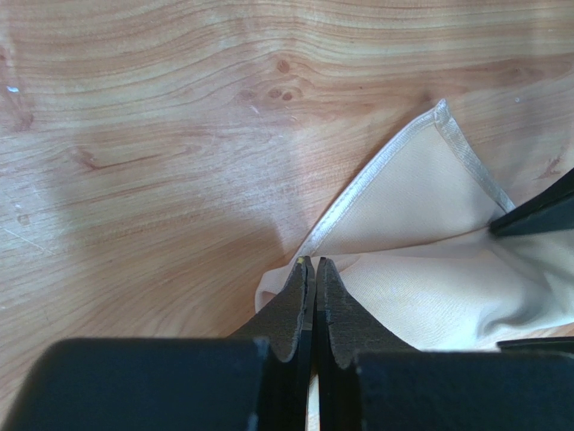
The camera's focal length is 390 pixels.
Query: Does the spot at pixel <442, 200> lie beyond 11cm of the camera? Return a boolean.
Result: true
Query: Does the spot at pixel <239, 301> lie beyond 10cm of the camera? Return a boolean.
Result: true
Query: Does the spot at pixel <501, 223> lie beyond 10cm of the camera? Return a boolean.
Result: true
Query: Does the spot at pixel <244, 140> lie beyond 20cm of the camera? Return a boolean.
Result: false
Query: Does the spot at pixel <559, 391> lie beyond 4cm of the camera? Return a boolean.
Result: false
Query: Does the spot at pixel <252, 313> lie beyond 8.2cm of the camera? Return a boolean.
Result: true
